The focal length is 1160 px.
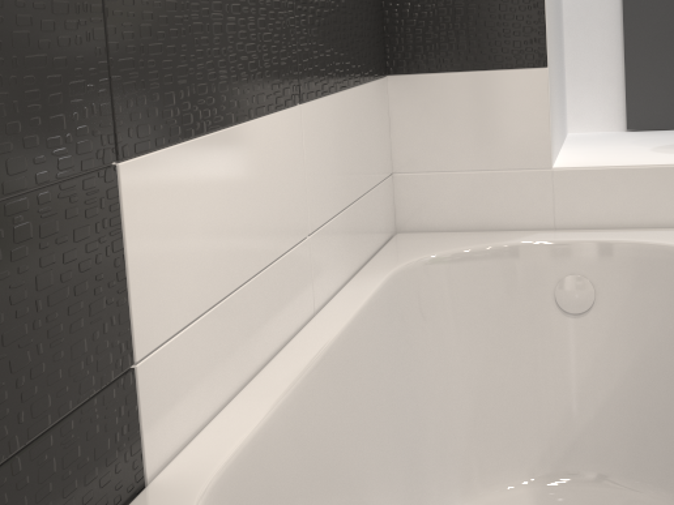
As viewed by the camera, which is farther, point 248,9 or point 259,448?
point 248,9

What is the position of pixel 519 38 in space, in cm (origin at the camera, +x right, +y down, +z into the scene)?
(50, -59, 313)

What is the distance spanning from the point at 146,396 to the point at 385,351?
43.5 inches

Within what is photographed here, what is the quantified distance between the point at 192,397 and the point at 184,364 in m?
0.06

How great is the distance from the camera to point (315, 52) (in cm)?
251

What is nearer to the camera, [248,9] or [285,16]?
[248,9]

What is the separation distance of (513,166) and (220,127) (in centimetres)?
145

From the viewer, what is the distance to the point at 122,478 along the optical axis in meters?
1.56

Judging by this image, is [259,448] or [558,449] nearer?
[259,448]

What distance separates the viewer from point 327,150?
8.53 ft

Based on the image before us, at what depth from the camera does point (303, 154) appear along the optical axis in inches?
95.4

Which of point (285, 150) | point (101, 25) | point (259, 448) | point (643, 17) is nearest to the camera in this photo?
point (101, 25)

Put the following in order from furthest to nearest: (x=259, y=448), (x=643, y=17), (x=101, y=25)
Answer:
1. (x=643, y=17)
2. (x=259, y=448)
3. (x=101, y=25)

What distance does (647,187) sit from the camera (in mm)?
3136

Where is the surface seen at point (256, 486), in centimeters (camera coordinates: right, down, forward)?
(-12, 35, 180)

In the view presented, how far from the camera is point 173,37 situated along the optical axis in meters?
1.73

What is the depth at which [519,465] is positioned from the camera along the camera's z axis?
10.2 ft

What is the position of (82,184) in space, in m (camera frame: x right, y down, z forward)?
(-0.32, -0.09, 1.45)

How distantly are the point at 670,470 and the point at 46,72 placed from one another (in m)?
2.14

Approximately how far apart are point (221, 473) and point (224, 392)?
11.1 inches

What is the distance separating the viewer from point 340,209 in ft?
8.89

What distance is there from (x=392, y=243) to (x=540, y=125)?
52cm

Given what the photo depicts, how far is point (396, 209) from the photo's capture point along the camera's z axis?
10.9ft
